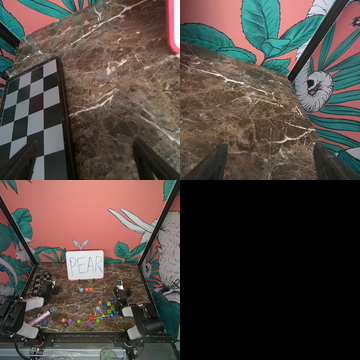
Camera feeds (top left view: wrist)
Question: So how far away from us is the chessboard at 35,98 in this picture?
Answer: 19.4 cm.

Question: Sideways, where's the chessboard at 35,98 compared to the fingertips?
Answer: Approximately 9.3 cm to the left.

